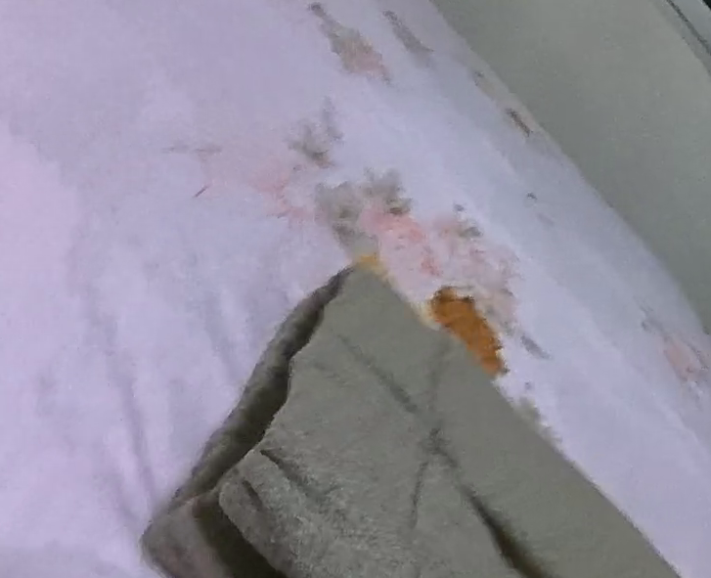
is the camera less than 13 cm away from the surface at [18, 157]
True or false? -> False
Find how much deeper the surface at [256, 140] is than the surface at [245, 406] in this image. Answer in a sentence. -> Behind the surface at [245, 406], at a greater camera distance, sits the surface at [256, 140], by 13.4 cm.
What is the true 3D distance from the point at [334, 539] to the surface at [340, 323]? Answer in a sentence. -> Going straight from the point at [334, 539] to the surface at [340, 323] covers 9.7 cm.
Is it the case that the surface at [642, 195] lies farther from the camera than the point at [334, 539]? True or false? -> True
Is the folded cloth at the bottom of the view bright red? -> No, the folded cloth is a dull grey-green colour.
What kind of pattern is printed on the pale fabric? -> It has a scattered, flower-like print in soft pink and grey with a patch of orange-brown.
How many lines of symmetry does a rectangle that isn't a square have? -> It has two, each running through the midpoints of a pair of opposite sides.
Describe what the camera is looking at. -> The view is a close-up of a pale pinkish-lilac fabric surface with some printed decoration. A folded, plain piece of darker cloth lies on it toward the bottom. A plain greyish area fills the upper right corner.
